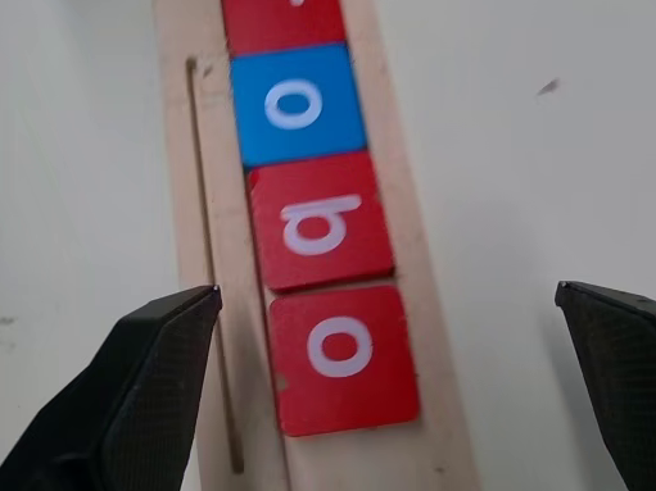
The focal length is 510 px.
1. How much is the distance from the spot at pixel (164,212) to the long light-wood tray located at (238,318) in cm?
It's about 3.5 centimetres.
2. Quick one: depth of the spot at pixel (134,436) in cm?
6.5 centimetres from the camera.
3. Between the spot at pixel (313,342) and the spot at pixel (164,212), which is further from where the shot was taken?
The spot at pixel (164,212), it's more distant.
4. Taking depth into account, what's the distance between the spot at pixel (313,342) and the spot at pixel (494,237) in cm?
About 5.5 centimetres apart.
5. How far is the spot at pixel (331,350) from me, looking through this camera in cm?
Maybe 11.0 centimetres.
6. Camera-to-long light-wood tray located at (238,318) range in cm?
Somewhere near 12.0 centimetres.
